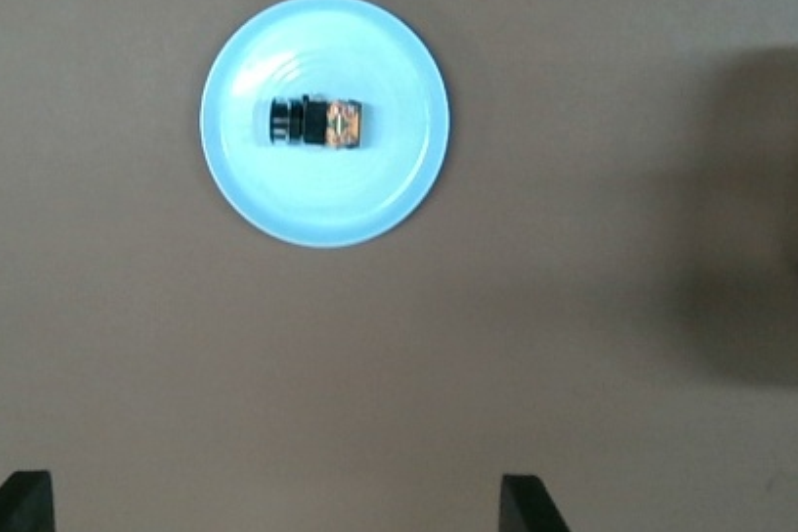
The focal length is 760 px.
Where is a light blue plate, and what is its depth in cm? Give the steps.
Pixel: (321, 45)
Endpoints: (236, 209), (412, 33)
Span in pixels = sqrt((412 - 236)^2 + (209 - 33)^2) = 249 px
Real span: about 18.5 cm
Depth = focal length * real span / span in pixels = 760 * 18.5 / 249 = 56.5 cm
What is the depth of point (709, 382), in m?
0.59
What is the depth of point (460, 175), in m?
0.58
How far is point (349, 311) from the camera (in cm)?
60.4
